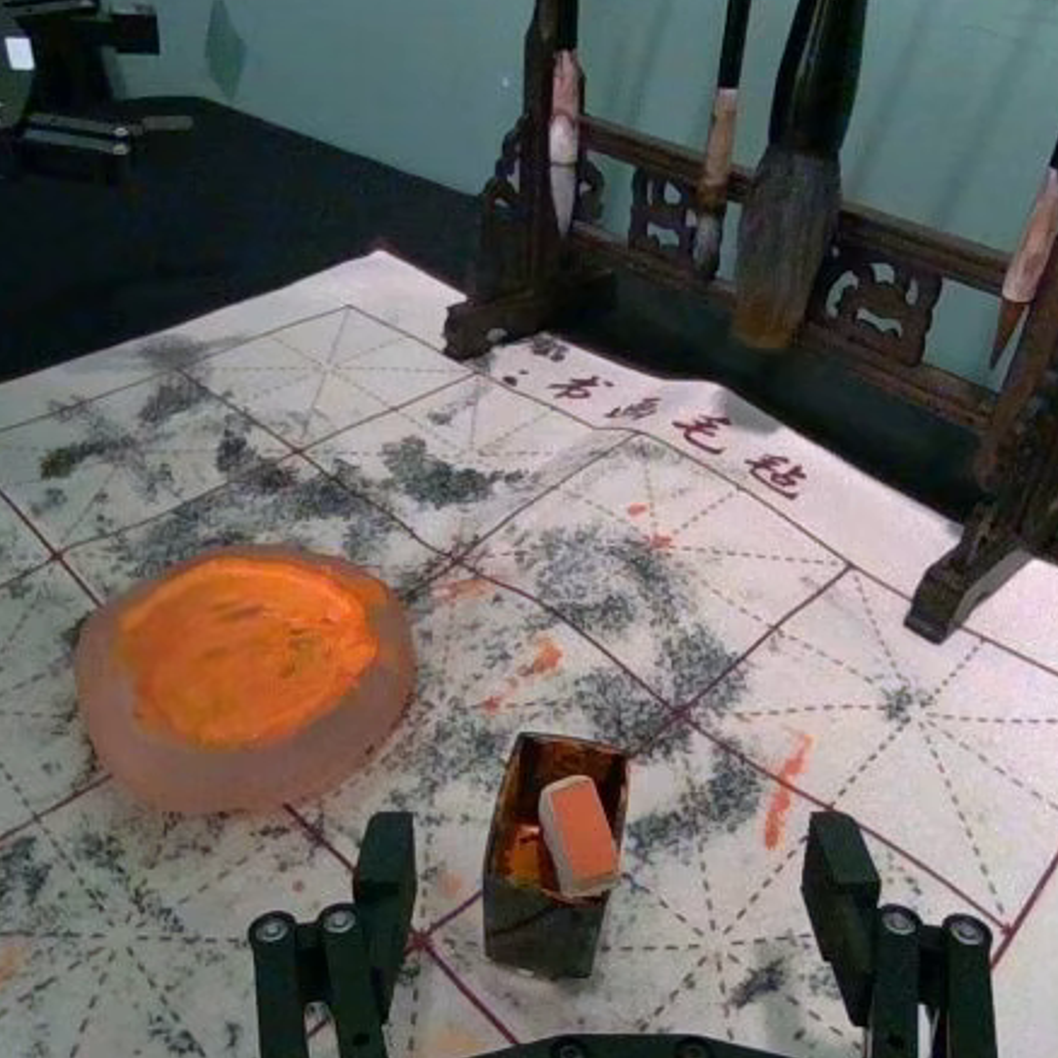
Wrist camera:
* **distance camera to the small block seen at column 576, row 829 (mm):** 168
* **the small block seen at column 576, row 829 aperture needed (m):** 0.012
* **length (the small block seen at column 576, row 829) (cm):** 2.0
